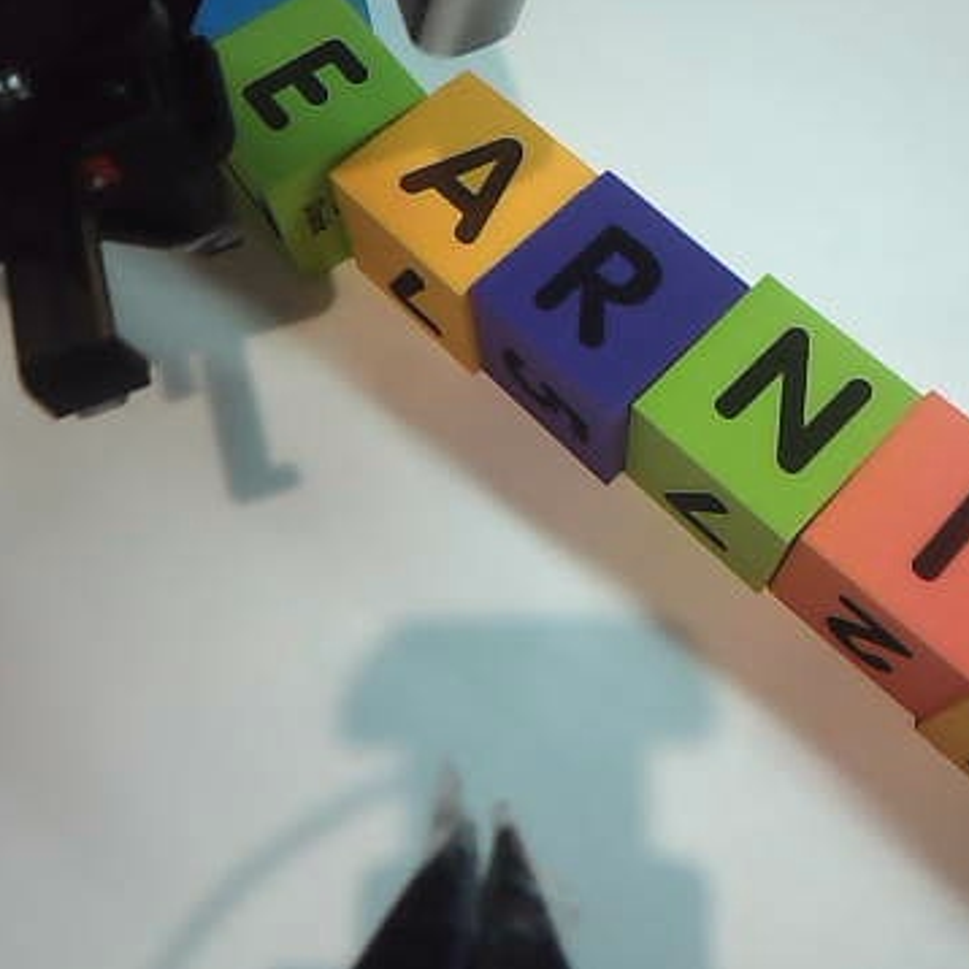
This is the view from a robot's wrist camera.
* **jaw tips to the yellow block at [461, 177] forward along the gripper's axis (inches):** 9
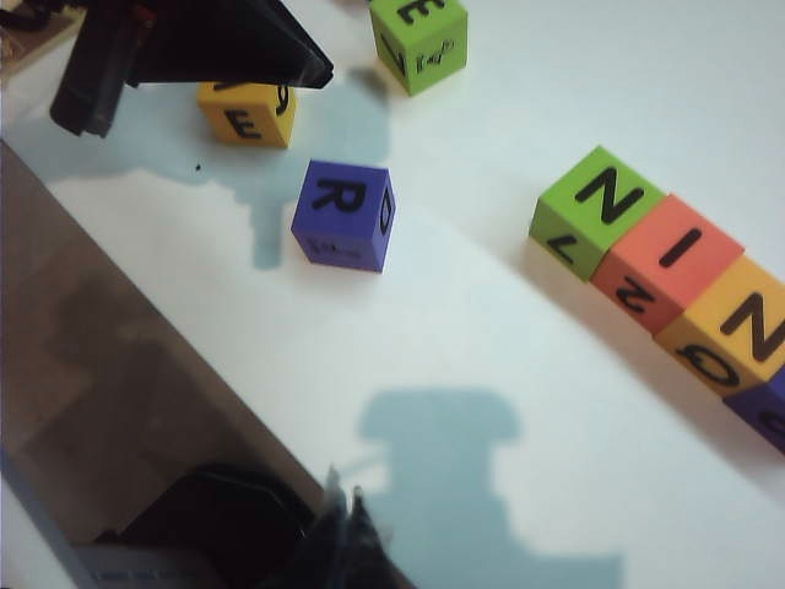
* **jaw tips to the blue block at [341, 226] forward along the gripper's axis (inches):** 10
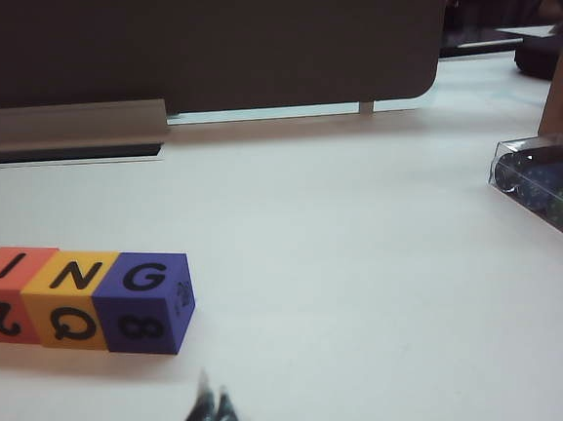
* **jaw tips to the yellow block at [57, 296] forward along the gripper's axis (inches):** 6
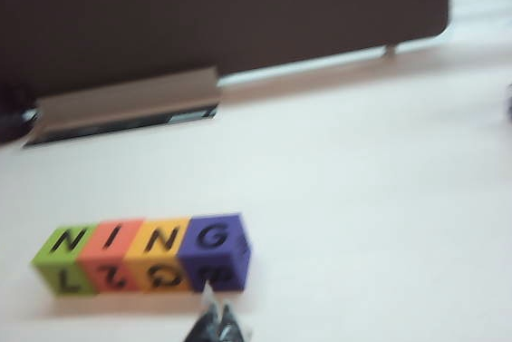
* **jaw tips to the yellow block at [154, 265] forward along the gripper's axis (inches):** 8
